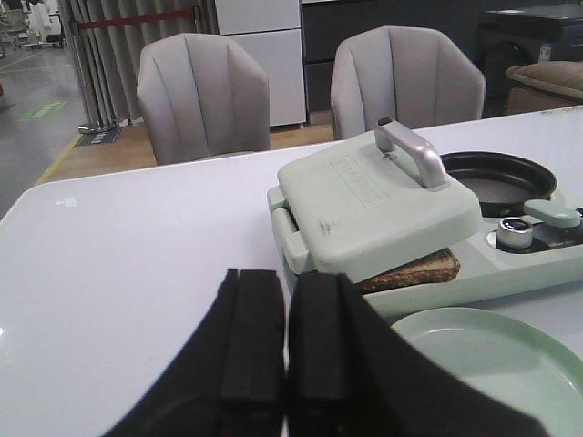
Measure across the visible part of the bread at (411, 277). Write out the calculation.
Real size ≈ 8.2 cm
Edges: (375, 292), (457, 260)
Size in the image = √((457 − 375)² + (292 − 260)²) = 88 px
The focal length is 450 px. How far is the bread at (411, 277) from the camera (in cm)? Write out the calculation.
Depth = focal length × real size ÷ size in the image = 450 × 8.2 ÷ 88 = 41.9 cm
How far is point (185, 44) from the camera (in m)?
1.715
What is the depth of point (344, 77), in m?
1.371
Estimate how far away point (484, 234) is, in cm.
49.1
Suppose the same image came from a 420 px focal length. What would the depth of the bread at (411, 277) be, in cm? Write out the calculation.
Depth = focal length × real size ÷ size in the image = 420 × 8.2 ÷ 88 = 39.1 cm
